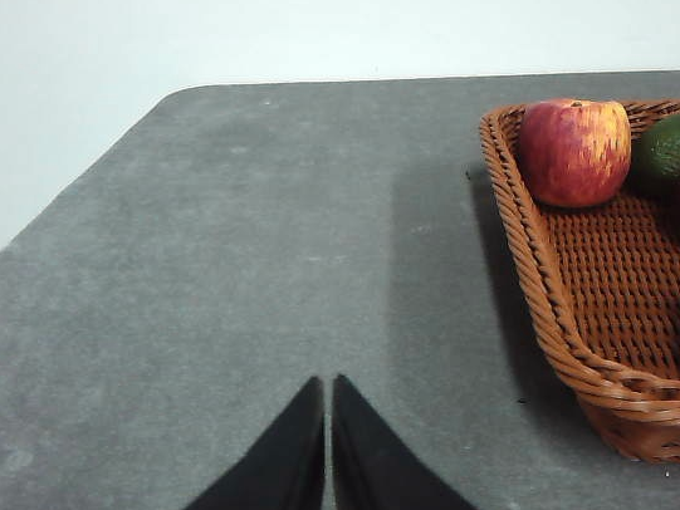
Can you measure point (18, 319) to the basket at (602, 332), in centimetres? 32.4
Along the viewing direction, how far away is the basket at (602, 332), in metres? 0.289
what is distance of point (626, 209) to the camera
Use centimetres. 38.5
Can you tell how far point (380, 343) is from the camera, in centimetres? 30.3
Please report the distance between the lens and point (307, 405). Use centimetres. 10.6
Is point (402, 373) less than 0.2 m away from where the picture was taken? no
